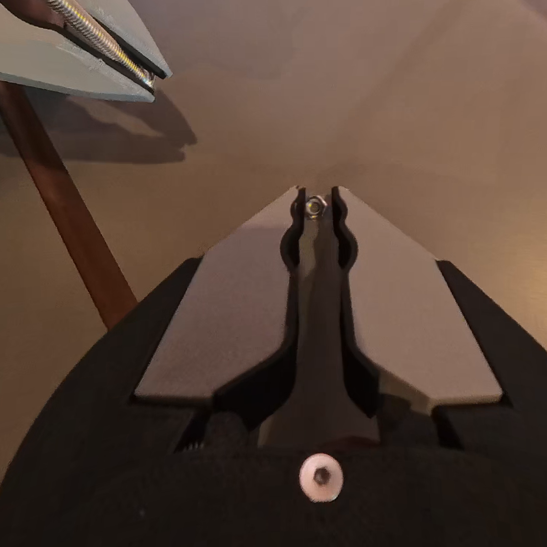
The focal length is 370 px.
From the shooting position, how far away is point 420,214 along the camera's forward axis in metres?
0.146

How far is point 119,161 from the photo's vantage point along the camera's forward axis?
0.203 meters

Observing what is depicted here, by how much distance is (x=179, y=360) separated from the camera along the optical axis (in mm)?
75

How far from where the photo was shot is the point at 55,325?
0.684 ft

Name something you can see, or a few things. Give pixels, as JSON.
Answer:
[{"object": "nut", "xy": [314, 207]}]

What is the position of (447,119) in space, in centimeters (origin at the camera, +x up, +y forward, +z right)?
(6.7, 14.3, 7.6)

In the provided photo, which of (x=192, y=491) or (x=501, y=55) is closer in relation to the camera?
(x=192, y=491)

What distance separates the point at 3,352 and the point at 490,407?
0.235m

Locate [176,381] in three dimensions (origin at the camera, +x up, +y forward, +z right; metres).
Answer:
(-0.018, 0.072, -0.016)

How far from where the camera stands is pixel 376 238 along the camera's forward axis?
10.0 centimetres

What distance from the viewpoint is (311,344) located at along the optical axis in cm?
16.1

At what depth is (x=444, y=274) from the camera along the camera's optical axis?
0.285 ft

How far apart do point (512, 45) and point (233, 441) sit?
179mm

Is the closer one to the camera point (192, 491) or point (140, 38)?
point (192, 491)

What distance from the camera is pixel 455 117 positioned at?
14.2 cm

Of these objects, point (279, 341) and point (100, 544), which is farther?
point (279, 341)

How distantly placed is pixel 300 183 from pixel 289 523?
0.449 ft

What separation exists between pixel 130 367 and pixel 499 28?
0.185 meters
